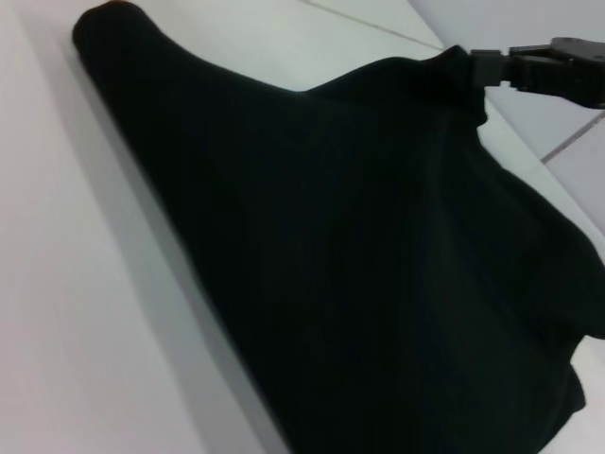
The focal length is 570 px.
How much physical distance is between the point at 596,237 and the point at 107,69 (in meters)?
0.633

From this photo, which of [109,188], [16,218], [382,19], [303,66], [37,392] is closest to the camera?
[37,392]

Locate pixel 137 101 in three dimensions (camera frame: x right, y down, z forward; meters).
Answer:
(-0.069, -0.056, 0.250)

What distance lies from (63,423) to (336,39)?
1.436ft

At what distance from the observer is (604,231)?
73.9cm

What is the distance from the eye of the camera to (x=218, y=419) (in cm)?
18.4

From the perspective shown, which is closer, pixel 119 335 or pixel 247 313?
pixel 119 335

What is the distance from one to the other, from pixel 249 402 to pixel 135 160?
109mm

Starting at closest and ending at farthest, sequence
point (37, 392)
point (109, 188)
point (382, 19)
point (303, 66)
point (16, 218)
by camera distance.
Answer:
point (37, 392)
point (16, 218)
point (109, 188)
point (303, 66)
point (382, 19)

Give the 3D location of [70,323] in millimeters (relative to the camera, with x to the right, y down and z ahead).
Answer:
(-67, 27, 172)

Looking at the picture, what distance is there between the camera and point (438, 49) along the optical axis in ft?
2.624

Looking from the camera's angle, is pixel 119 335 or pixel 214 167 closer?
pixel 119 335

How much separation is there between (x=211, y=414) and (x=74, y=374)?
0.045 metres

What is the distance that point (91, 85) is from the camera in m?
0.250

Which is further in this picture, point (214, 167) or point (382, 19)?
point (382, 19)

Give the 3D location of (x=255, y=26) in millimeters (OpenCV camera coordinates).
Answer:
(-29, -145, 411)

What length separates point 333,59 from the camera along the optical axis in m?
0.478

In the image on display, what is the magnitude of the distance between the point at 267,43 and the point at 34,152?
0.239 meters

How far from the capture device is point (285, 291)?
0.771 ft

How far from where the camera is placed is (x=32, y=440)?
14.5 cm

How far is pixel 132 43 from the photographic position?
257 millimetres

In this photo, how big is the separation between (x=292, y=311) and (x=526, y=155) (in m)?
0.596

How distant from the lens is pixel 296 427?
8.27 inches
